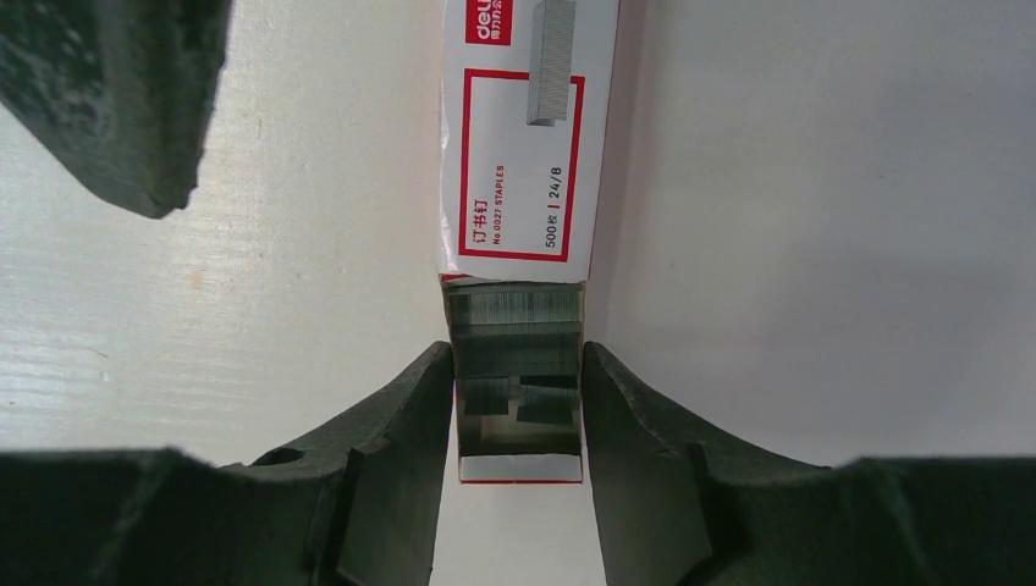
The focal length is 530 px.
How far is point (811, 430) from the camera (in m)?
0.168
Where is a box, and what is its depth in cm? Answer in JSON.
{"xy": [530, 48], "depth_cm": 11.5}
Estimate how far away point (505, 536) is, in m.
0.183
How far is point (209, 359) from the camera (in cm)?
15.6
